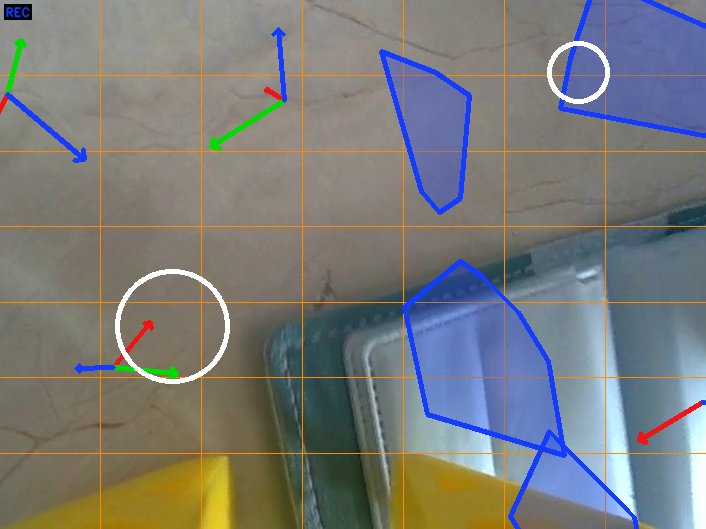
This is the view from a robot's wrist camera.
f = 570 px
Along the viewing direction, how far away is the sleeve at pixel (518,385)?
Somewhere near 11.0 cm.
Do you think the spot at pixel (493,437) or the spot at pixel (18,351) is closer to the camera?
Pretty sure it's the spot at pixel (18,351).
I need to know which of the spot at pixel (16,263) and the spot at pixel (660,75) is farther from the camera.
The spot at pixel (660,75) is further.
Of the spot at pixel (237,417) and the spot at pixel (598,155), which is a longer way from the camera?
The farther one is the spot at pixel (598,155).
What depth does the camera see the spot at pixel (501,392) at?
Close to 10.8 cm.
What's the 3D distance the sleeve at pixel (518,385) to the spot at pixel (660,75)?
approx 8.4 cm
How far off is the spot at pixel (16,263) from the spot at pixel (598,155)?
They're about 11.8 cm apart.
